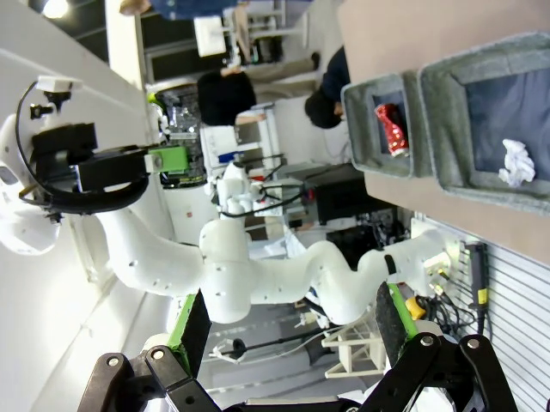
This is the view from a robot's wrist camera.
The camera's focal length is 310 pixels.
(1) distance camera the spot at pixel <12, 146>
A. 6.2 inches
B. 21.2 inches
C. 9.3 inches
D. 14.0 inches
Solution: C.
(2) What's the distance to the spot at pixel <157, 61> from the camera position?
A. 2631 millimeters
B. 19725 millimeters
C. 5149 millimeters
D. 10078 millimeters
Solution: C.
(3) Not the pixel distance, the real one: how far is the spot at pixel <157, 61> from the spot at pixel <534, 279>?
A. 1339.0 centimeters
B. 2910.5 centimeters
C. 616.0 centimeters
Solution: C.
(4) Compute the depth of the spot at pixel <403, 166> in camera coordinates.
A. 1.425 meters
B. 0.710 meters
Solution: B.
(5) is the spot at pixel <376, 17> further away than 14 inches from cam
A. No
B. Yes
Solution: B.
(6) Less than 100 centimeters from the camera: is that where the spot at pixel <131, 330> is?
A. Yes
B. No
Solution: B.
